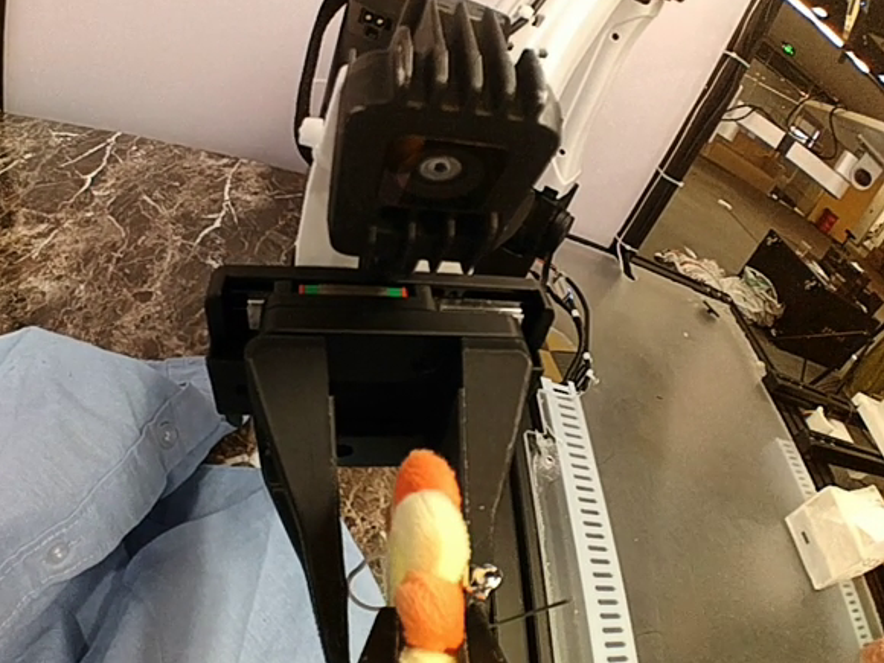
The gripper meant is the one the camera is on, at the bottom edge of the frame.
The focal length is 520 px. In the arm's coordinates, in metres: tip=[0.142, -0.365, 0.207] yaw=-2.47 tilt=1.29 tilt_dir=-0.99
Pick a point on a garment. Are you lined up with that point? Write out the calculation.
Garment: pixel (115, 582)
Where the gripper would land if it went straight down: (418, 633)
Error right in the image: about -0.102 m
Error up in the image: about 0.053 m
Image right, in the arm's axes = (cos(yaw), sin(yaw)) = (cos(-2.47), sin(-2.47)) = (-0.783, -0.622)
Image up, in the arm's axes = (-sin(yaw), cos(yaw)) = (0.622, -0.783)
Move = error right * image right + error up * image up = -0.102 * (-0.783, -0.622) + 0.053 * (0.622, -0.783) = (0.113, 0.022) m
Goal = tip + move = (0.142, -0.365) + (0.113, 0.022) = (0.255, -0.343) m
Length of the move = sqrt(0.113^2 + 0.022^2) = 0.115 m
Lined up (within 0.02 m)? 0.115 >= 0.02, so no
